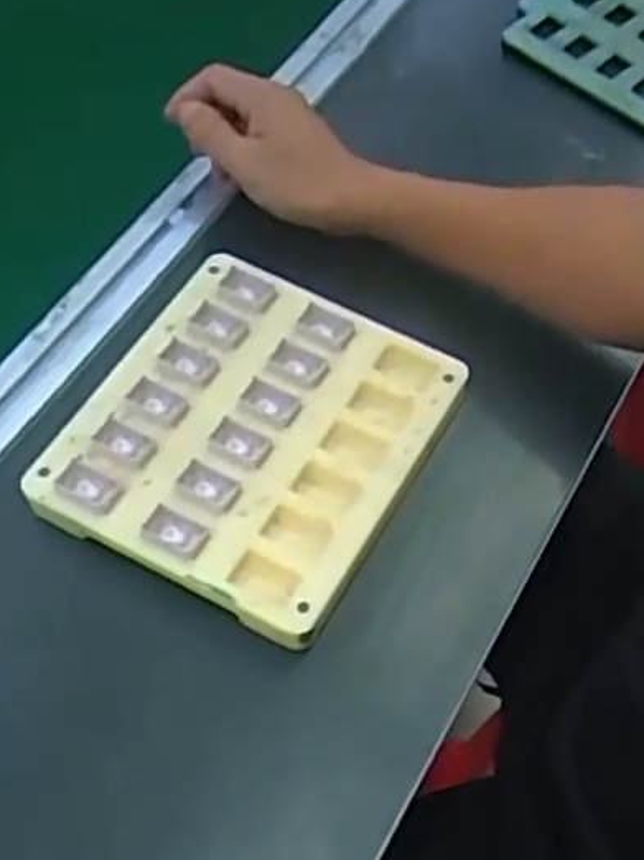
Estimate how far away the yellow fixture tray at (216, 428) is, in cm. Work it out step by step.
Edges: (112, 369), (390, 515)
Physical size: about 17.8 cm
Apparent size = sqrt((390 - 112)^2 + (515 - 369)^2) = 314 px
Focal length: about 940 px
Depth = focal length * physical size / apparent size = 940 * 17.8 / 314 = 53.3 cm
